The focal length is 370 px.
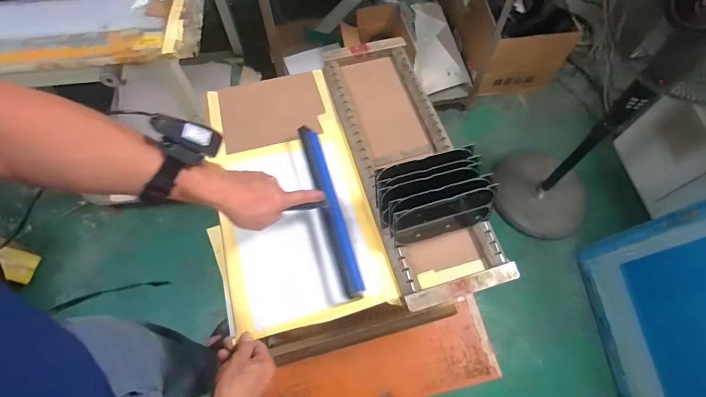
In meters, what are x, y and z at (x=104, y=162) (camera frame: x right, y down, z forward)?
(-0.238, -0.035, 0.352)

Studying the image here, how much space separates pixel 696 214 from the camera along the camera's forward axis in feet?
3.289

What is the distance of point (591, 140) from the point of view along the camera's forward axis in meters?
1.167

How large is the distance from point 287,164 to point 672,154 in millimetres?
1301

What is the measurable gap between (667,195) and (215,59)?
6.144 feet

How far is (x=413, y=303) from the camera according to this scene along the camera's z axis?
21.42 inches

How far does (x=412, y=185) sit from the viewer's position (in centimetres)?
54.5

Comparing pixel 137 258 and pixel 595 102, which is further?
pixel 595 102

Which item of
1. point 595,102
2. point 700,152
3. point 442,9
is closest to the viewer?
point 700,152

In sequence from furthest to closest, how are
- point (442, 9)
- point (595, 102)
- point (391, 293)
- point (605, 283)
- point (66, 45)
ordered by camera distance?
point (442, 9) → point (595, 102) → point (605, 283) → point (66, 45) → point (391, 293)

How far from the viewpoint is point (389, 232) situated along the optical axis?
1.973ft

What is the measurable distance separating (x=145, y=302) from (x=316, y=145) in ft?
3.426

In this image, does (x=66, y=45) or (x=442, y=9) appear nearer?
(x=66, y=45)

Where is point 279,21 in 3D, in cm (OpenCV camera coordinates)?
(-36.1, -86.7, 179.8)

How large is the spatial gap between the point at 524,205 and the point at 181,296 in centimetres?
135.5

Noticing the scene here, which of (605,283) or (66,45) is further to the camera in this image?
(605,283)

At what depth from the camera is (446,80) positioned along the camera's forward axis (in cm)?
158.9

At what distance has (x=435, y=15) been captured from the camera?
6.150 feet

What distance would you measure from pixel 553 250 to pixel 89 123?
1460 mm

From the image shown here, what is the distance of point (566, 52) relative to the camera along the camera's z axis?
1.573 m

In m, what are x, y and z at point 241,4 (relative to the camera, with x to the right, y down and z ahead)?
(-0.651, -1.130, 2.137)

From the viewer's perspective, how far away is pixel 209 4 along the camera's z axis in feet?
5.712

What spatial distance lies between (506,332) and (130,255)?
1432mm
